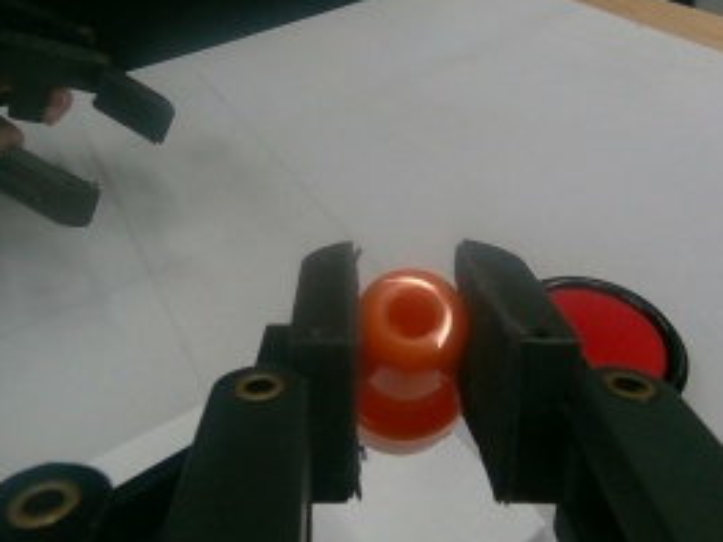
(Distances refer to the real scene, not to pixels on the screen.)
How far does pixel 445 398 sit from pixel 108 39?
50.6 centimetres

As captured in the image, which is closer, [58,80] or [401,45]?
[58,80]

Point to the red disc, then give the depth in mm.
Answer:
[606,327], 222 mm

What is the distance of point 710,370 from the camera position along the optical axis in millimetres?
218

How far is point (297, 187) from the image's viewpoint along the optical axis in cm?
33.0

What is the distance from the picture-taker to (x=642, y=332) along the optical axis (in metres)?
0.218

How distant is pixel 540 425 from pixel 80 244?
29.3cm

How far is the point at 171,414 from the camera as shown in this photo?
228 mm

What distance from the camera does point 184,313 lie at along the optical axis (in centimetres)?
26.6

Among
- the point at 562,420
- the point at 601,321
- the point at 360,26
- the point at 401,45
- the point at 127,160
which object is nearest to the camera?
the point at 562,420

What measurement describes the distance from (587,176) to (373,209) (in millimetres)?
113

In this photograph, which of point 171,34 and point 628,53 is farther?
point 171,34

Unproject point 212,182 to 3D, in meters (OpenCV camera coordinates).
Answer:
(-0.086, -0.052, 0.343)

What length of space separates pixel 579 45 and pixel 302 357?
42.2 centimetres

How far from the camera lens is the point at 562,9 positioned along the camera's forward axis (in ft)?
1.545

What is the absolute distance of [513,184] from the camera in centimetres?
31.1

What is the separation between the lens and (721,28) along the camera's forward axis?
46.0 centimetres

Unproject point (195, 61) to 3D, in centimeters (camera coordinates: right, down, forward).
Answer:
(-13.2, -16.7, 46.8)
